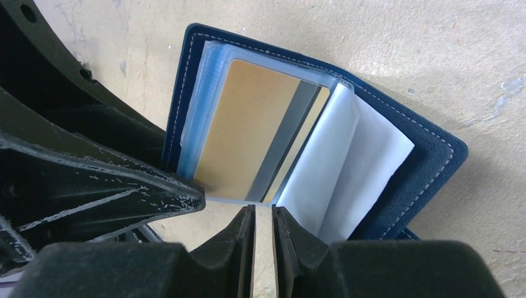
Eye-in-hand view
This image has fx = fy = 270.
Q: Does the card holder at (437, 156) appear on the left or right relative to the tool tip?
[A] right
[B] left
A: A
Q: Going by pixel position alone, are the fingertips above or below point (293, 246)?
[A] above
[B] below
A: A
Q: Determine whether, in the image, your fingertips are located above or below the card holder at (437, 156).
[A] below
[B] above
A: A
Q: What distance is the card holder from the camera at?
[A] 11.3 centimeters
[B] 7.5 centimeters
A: A
